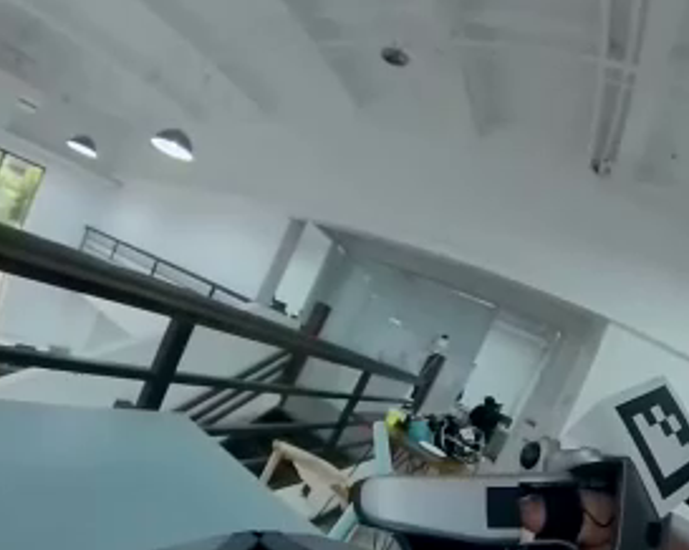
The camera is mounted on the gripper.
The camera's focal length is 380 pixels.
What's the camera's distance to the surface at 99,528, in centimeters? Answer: 35.3
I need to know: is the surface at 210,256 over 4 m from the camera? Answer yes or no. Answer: Yes.
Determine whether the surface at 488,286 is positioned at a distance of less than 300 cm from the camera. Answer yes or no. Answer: No.
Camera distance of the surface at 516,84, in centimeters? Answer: 334.6
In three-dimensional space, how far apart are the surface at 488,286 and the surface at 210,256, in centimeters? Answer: 381.4
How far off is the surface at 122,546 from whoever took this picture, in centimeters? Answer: 34.5
